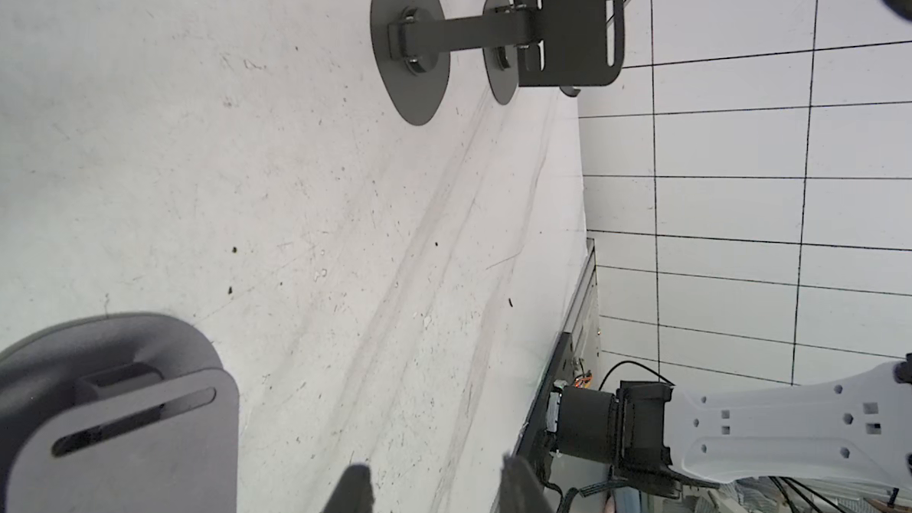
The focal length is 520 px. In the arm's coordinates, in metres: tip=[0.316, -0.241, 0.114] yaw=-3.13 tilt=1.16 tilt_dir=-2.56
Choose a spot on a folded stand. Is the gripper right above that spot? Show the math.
Folded stand: at (100, 484)
Where the gripper would land: (140, 409)
Error right in the image ~ -0.010 m
Error up in the image ~ -0.014 m
Image right, in the arm's axes = (cos(yaw), sin(yaw)) = (cos(-3.13), sin(-3.13)) = (-1.000, -0.012)
Image up, in the arm's axes = (-sin(yaw), cos(yaw)) = (0.012, -1.000)
Move = error right * image right + error up * image up = -0.010 * (-1.000, -0.012) + (-0.014) * (0.012, -1.000) = (0.010, 0.014) m
New position = tip + move = (0.316, -0.241) + (0.010, 0.014) = (0.326, -0.227) m
Length of the move = sqrt(0.010**2 + 0.014**2) = 0.017 m
Lined up (within 0.02 m)? 0.017 < 0.02, so yes
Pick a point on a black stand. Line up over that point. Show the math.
Black stand: at (459, 34)
Where the gripper would land: (140, 409)
Error right in the image ~ 0.154 m
Error up in the image ~ 0.132 m
Image right, in the arm's axes = (cos(yaw), sin(yaw)) = (cos(-3.13), sin(-3.13)) = (-1.000, -0.012)
Image up, in the arm's axes = (-sin(yaw), cos(yaw)) = (0.012, -1.000)
Move = error right * image right + error up * image up = 0.154 * (-1.000, -0.012) + 0.132 * (0.012, -1.000) = (-0.152, -0.134) m
New position = tip + move = (0.316, -0.241) + (-0.152, -0.134) = (0.164, -0.375) m
Length of the move = sqrt((-0.152)**2 + (-0.134)**2) = 0.203 m
Lined up already (within 0.02 m)? 0.203 >= 0.02, so no
